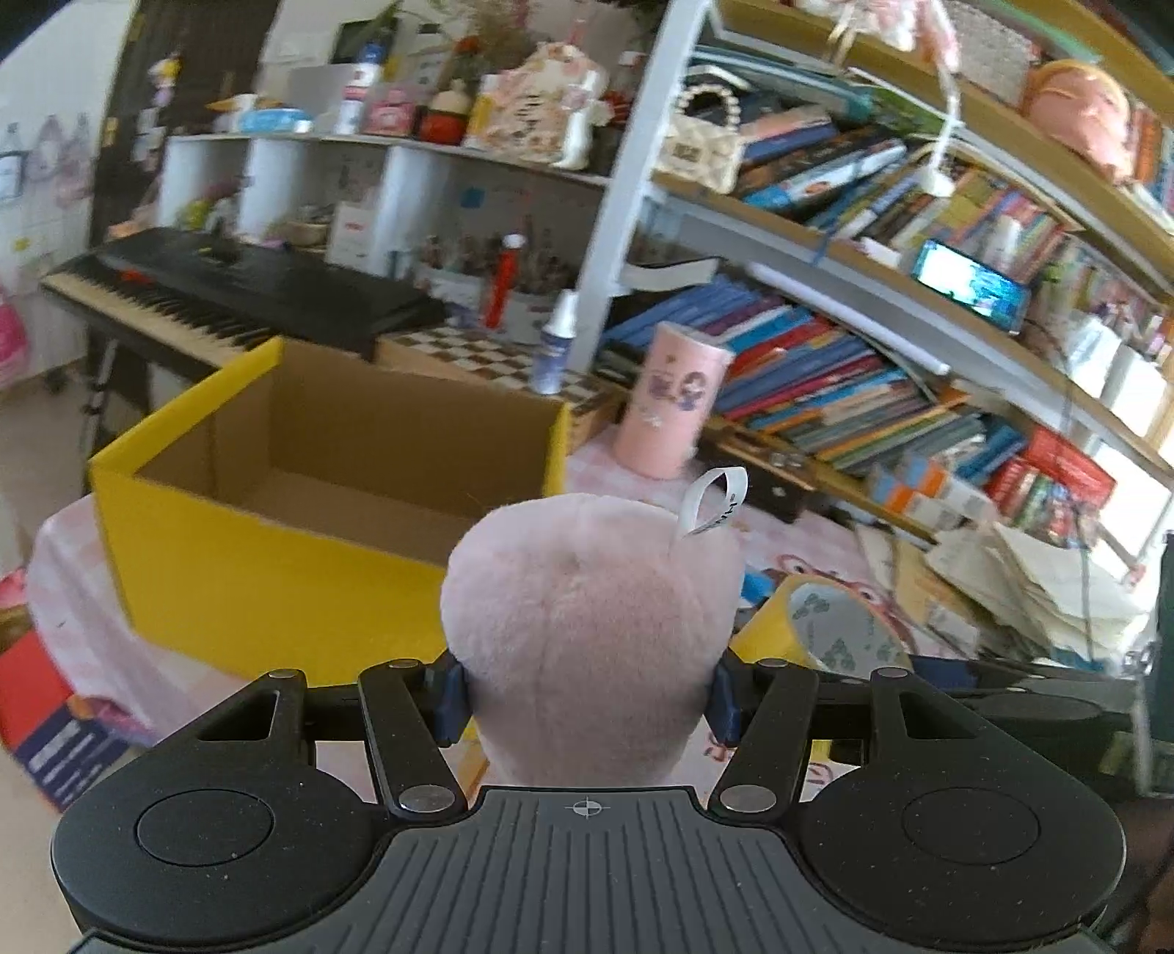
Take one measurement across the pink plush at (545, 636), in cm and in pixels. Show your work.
Physical size ≈ 5.7 cm
Opposite edges: (442, 616), (712, 669)
Apparent size = √((712 - 442)² + (669 - 616)²) = 275 px
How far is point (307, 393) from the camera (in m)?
0.377
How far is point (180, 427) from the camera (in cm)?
24.9
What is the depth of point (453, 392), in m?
0.382
